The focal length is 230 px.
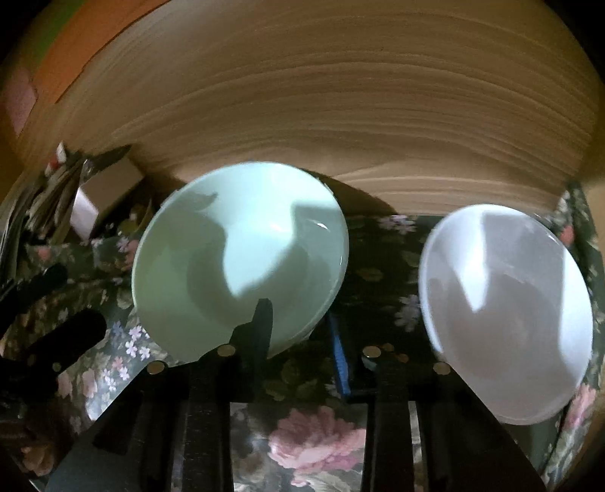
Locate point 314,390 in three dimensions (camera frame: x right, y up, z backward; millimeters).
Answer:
(11, -83, -120)

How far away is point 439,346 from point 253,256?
0.137 metres

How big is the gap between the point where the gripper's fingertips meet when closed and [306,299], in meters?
0.014

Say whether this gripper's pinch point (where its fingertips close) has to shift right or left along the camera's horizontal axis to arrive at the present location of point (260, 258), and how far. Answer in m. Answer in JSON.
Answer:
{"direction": "left", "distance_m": 0.027}

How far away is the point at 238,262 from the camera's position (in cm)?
17.4

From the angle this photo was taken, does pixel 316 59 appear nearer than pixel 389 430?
No

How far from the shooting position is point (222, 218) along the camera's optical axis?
179 millimetres

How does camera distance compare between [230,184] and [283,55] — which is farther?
[230,184]

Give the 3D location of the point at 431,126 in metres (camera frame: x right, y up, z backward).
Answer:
(0.090, 0.082, -0.121)

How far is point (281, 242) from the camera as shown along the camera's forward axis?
0.171 m

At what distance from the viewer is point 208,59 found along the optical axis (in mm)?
104

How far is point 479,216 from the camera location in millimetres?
122

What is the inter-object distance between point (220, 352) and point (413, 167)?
0.557 feet

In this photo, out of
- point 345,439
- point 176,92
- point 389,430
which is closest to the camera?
point 389,430

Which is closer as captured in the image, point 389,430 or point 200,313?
point 389,430

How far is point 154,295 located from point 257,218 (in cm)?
9.6

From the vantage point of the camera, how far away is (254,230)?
179mm

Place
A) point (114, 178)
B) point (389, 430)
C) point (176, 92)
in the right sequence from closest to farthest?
point (389, 430) → point (176, 92) → point (114, 178)

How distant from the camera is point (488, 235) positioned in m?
0.122

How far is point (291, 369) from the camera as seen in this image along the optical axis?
13.0 cm

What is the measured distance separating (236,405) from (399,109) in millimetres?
214

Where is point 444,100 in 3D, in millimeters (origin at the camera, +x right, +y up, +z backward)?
(93, 94, -102)

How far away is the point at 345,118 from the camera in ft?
0.436

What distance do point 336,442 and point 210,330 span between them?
108 millimetres

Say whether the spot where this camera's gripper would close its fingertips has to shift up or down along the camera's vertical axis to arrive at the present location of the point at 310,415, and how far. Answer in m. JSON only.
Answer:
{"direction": "down", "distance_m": 0.060}

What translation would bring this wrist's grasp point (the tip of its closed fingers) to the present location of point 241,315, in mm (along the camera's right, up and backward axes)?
(-38, -8, -25)

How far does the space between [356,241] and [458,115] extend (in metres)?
0.126
